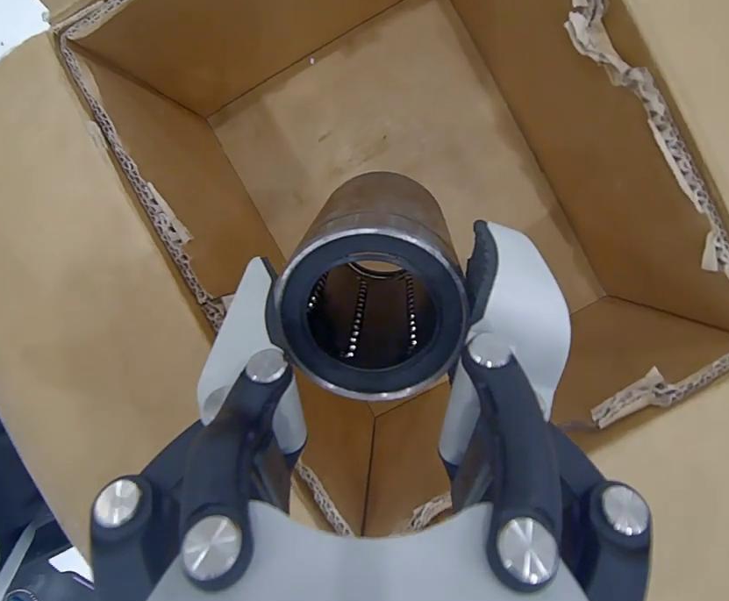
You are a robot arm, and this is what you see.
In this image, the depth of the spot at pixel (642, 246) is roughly 0.238 meters.
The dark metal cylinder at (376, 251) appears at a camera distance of 0.097 meters.
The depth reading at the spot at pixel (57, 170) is 0.190 meters.
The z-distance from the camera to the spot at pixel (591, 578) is 0.063 meters.
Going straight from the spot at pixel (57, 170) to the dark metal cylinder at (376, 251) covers 0.179 meters.
